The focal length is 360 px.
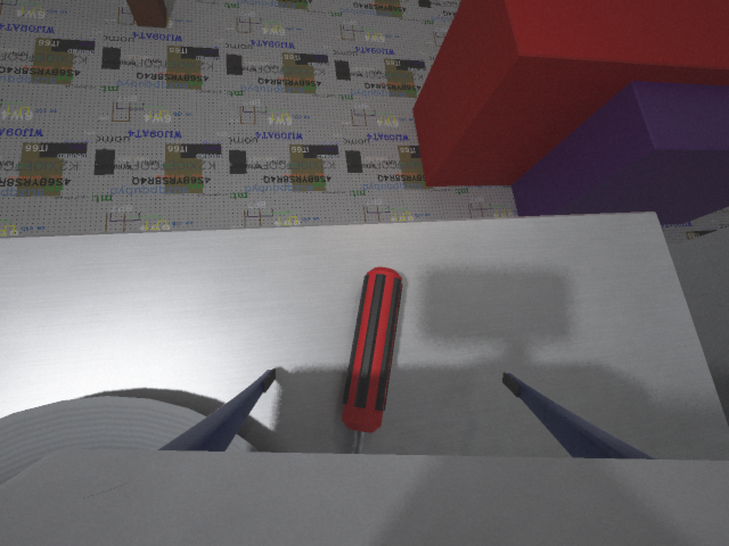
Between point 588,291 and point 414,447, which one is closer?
point 414,447

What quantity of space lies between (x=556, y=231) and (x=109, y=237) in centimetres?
25.1

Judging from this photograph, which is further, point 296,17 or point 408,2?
point 408,2

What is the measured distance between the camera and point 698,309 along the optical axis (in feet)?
1.27

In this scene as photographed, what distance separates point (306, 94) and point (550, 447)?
1375 millimetres

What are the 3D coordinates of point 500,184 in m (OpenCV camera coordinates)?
(0.509, -0.330, 1.358)

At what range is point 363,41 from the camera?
142.6 centimetres

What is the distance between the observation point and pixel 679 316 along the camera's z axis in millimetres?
229

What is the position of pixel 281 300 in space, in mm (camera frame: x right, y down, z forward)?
(-42, 14, 186)

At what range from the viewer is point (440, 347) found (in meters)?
0.20

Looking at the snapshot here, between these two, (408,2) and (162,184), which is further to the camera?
(408,2)

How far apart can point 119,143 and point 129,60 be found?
0.32m

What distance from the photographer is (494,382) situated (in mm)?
195

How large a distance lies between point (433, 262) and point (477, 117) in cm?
88.3

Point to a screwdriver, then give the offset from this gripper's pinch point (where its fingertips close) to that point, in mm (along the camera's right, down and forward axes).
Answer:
(371, 354), offset (-8, -11, -4)

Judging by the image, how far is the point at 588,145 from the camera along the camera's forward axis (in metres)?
1.02

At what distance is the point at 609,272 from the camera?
228mm

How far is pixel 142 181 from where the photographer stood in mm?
1119
